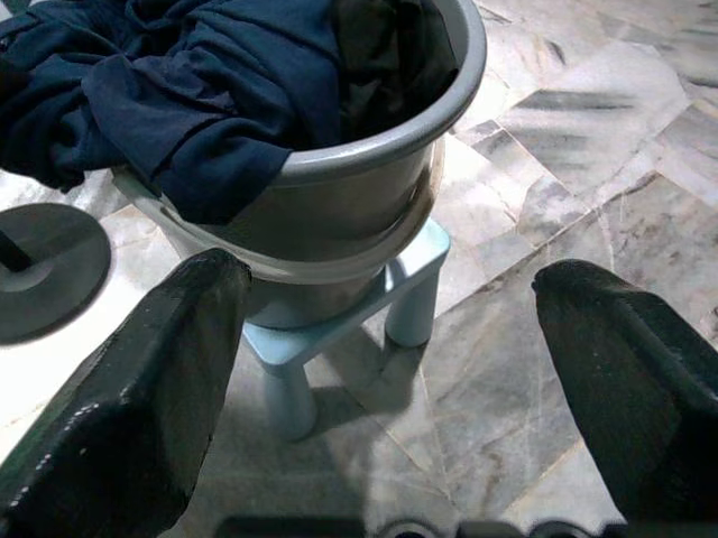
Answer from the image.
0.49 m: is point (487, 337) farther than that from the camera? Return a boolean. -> True
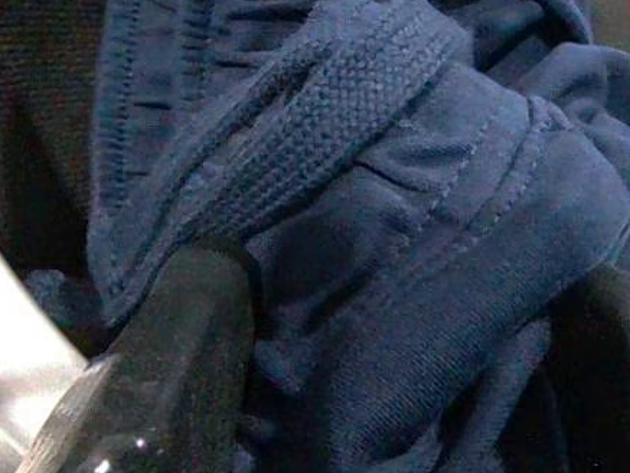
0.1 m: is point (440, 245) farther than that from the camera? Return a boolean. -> False
